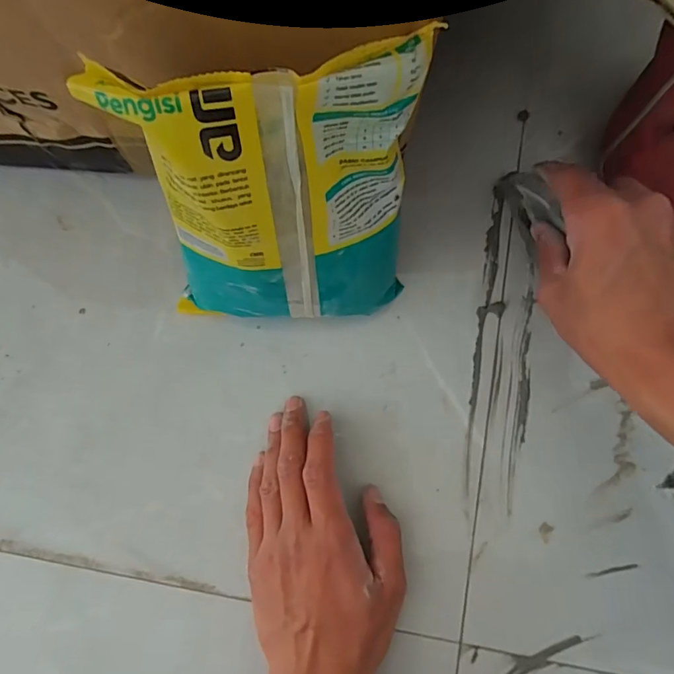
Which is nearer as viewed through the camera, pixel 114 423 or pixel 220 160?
pixel 220 160

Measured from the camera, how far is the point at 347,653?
268 millimetres

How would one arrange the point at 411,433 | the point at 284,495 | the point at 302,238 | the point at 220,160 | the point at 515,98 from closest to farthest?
the point at 220,160, the point at 302,238, the point at 284,495, the point at 411,433, the point at 515,98

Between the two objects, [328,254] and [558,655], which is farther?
[558,655]

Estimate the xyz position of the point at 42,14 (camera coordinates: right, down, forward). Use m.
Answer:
(-0.133, -0.145, 0.212)

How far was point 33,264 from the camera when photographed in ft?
1.19

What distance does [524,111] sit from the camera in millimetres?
373

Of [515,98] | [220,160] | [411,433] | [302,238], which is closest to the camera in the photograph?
[220,160]

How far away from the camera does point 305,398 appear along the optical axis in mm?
335

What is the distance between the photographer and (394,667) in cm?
30.9

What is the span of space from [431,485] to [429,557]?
1.83 inches

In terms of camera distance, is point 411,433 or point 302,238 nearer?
point 302,238

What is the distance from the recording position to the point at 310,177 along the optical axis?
221 millimetres

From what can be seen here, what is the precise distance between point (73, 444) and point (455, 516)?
274 millimetres

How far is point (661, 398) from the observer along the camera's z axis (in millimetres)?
226

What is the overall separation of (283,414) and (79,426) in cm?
14.9

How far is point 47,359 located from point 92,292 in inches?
2.32

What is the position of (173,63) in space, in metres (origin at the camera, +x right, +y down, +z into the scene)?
(-0.079, -0.132, 0.227)

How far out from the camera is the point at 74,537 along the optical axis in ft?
1.05

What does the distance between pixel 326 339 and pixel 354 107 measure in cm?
17.5

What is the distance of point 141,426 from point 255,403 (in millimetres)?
83

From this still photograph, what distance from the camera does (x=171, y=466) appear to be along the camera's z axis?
0.33m

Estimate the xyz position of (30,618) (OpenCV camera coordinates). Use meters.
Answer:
(-0.204, 0.187, 0.313)
